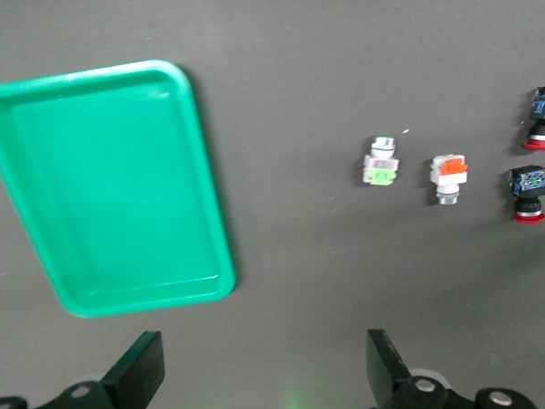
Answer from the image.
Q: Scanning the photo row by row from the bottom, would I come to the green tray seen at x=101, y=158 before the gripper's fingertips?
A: no
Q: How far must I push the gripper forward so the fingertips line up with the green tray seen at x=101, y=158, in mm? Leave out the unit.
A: 313
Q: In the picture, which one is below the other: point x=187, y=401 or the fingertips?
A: point x=187, y=401
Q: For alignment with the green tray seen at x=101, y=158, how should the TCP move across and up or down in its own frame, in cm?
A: 24 to the left, 12 up
